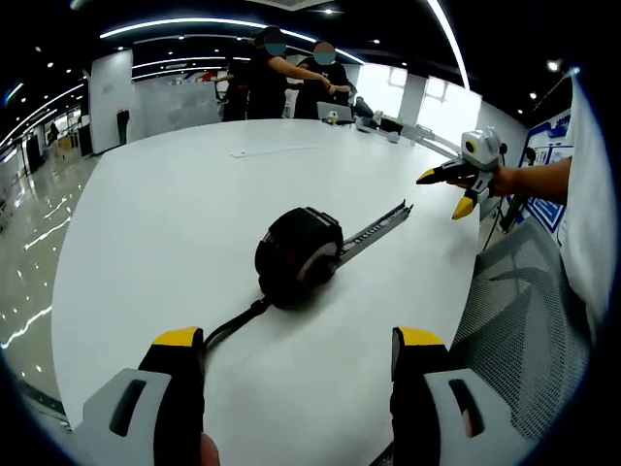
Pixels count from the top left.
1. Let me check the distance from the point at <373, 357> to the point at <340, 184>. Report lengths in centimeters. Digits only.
35.6
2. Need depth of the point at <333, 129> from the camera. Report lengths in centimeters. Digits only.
105.7
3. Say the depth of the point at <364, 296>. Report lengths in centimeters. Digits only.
21.6
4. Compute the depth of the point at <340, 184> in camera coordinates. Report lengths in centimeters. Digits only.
43.6
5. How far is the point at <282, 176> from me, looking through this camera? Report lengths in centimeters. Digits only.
42.9
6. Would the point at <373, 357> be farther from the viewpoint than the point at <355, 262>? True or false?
False
